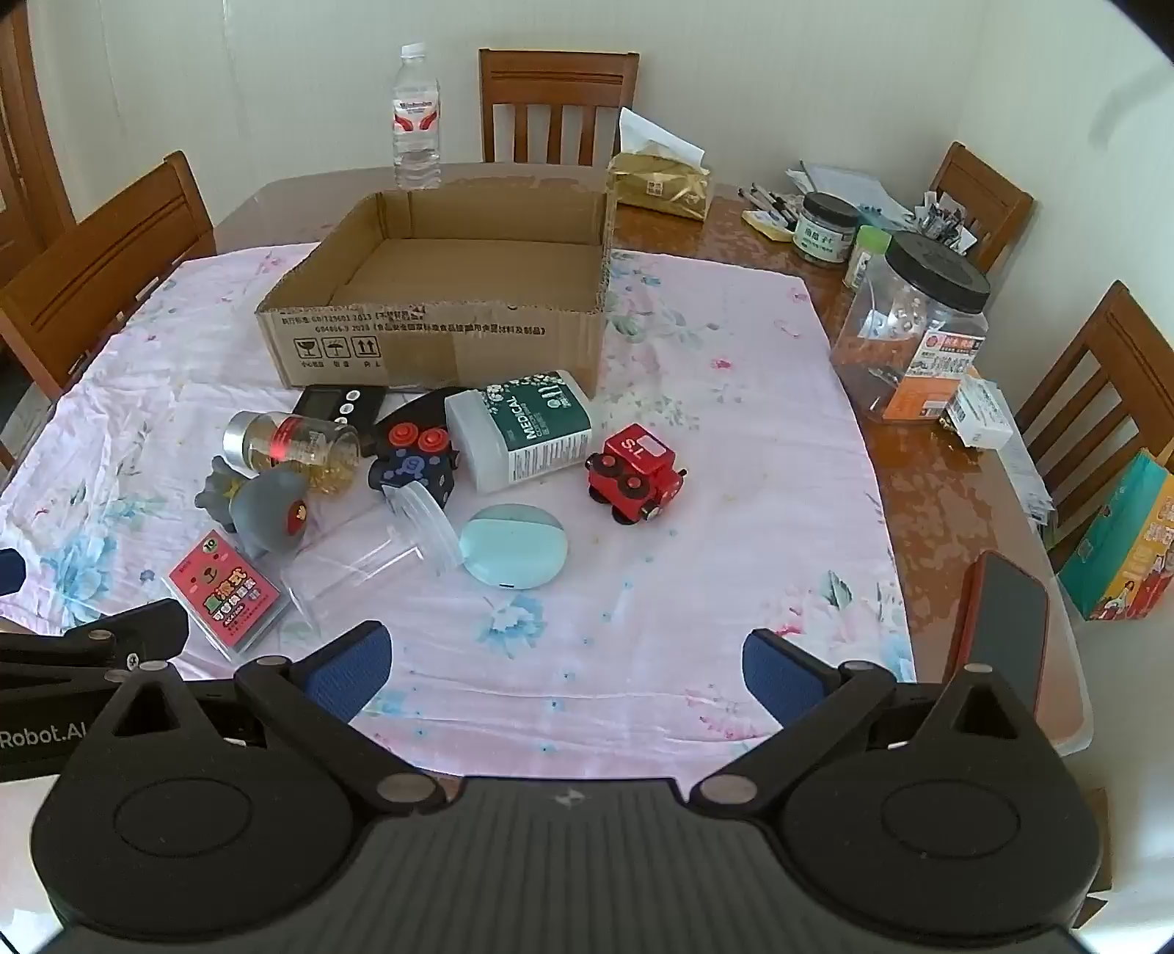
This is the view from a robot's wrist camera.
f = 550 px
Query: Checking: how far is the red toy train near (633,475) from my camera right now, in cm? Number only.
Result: 31.8
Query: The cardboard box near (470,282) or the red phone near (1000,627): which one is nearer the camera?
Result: red phone
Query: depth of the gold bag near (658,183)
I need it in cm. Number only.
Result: 58.5
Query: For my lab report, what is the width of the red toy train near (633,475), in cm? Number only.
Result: 5.2
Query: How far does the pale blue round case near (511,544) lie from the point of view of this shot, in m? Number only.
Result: 0.294
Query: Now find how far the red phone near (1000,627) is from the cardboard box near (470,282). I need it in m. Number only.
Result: 0.512
